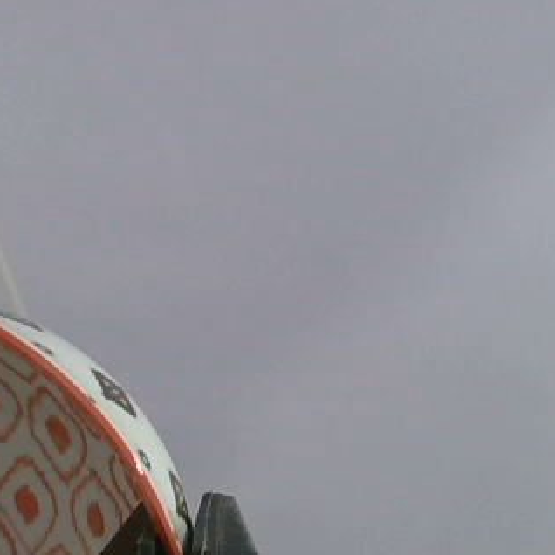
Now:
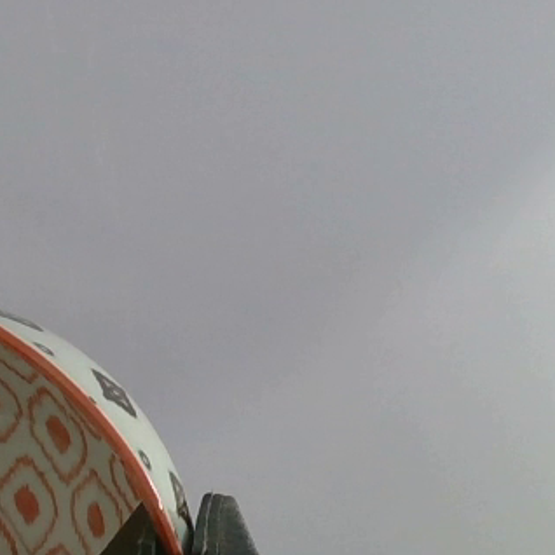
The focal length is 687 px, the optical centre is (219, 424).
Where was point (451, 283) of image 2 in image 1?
[520, 194]
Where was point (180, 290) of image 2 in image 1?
[259, 257]
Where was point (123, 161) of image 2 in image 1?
[193, 163]
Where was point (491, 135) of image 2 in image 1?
[538, 38]
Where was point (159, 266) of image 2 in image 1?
[238, 241]
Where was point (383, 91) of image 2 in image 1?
[413, 34]
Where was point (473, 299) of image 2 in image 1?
[549, 204]
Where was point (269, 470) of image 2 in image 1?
[367, 399]
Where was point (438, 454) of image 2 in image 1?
[539, 362]
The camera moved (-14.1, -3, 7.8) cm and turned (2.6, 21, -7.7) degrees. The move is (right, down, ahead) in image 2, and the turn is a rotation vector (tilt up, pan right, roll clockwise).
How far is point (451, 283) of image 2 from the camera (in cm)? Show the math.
In image 1: (520, 194)
Lens distortion: small
Without the rotation = (520, 194) rotated by (-2.6, -21, 7.7) degrees = (272, 269)
Shift in x = 272 - 451 = -179 px
Pixels from centre = 272 - 219 = 53 px
Depth = (focal length * move right - pixels from centre * move ahead) / shift = (687 * (-14.1) - 53 * 7.8) / (-179) = (-9686.7 - 413.4) / (-179) = -10100.1 / (-179) = 56.4 cm
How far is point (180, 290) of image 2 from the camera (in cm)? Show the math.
In image 1: (259, 257)
Lens distortion: small
Without the rotation = (259, 257) rotated by (-2.6, -21, 7.7) degrees = (23, 273)
Shift in x = 23 - 180 = -157 px
Pixels from centre = 23 - 219 = -196 px
Depth = (focal length * move right - pixels from centre * move ahead) / shift = (687 * (-14.1) - (-196) * 7.8) / (-157) = (-9686.7 - (-1528.8)) / (-157) = -8157.9 / (-157) = 52.0 cm
